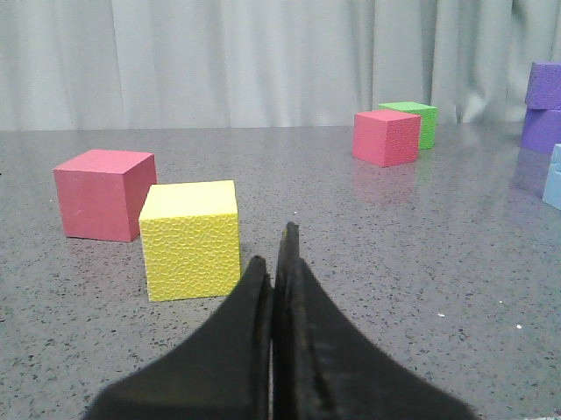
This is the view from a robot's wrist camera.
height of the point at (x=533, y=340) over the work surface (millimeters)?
around 0 millimetres
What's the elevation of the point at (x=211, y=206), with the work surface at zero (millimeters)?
around 61 millimetres
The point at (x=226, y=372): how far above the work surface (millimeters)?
around 119 millimetres
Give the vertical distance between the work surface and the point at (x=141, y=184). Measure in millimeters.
around 41 millimetres
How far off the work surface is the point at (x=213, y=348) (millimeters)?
around 116 millimetres
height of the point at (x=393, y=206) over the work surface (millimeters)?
around 0 millimetres
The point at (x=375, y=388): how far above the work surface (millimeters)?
around 118 millimetres
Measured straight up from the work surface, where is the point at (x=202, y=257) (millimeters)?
around 32 millimetres
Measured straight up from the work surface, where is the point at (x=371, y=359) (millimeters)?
around 116 millimetres
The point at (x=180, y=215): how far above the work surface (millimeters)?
around 60 millimetres
